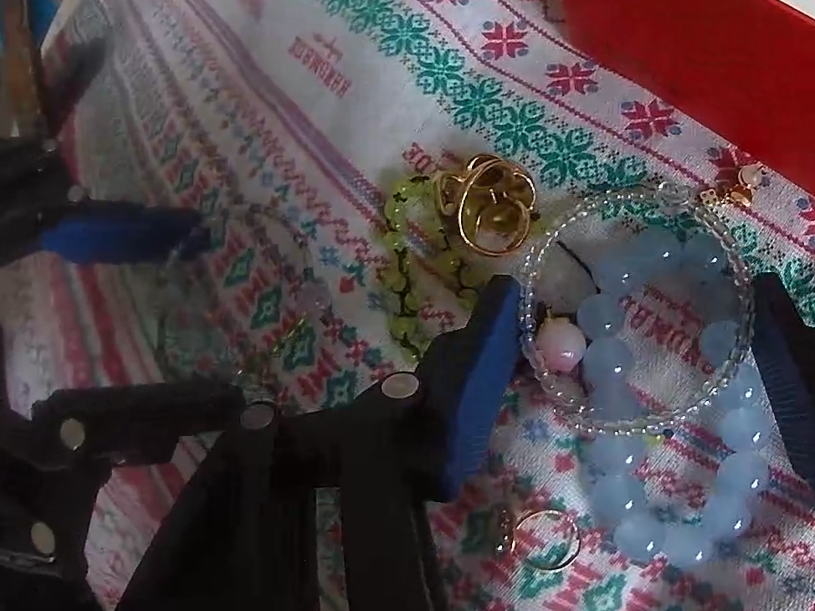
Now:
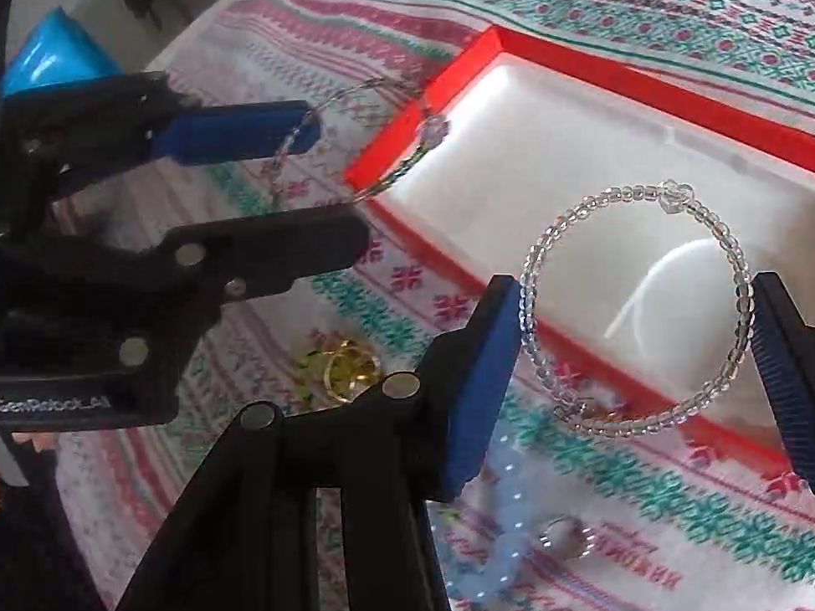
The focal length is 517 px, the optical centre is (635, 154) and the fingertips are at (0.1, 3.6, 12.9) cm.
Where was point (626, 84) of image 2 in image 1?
out of view
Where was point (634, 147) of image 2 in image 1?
out of view
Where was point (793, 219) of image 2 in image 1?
out of view
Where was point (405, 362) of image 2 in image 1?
[579, 192]
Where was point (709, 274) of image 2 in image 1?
out of view
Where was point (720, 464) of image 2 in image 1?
out of view
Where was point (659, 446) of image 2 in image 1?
out of view
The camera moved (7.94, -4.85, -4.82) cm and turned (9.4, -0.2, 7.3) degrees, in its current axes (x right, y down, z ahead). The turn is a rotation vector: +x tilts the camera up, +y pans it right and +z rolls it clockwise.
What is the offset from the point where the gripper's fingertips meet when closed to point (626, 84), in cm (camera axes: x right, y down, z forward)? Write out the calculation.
Same point in image 1: out of view, so can't triangulate
Depth ≈ 18.9 cm
Right of the camera = (x − centre x) × depth ÷ focal length = (626 − 635) × 18.9 ÷ 517 = -0.3 cm
Down from the camera = (y − centre y) × depth ÷ focal length = (84 − 154) × 18.9 ÷ 517 = -2.6 cm
Offset = (right, down, depth) − fingertips = (-0.3, -2.6, 18.9) − (0.1, 3.6, 12.9) = (-0.4, -6.2, 6.0) cm
Would the fingertips close on that exact spot? no
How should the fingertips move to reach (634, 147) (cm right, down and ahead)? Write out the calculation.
Same point in image 1: out of view, so can't triangulate
Depth ≈ 18.5 cm
Right of the camera = (x − centre x) × depth ÷ focal length = (634 − 635) × 18.5 ÷ 517 = 0.0 cm
Down from the camera = (y − centre y) × depth ÷ focal length = (147 − 154) × 18.5 ÷ 517 = -0.3 cm
Offset = (right, down, depth) − fingertips = (0.0, -0.3, 18.5) − (0.1, 3.6, 12.9) = (-0.1, -3.9, 5.6) cm
Would the fingertips close on that exact spot? no
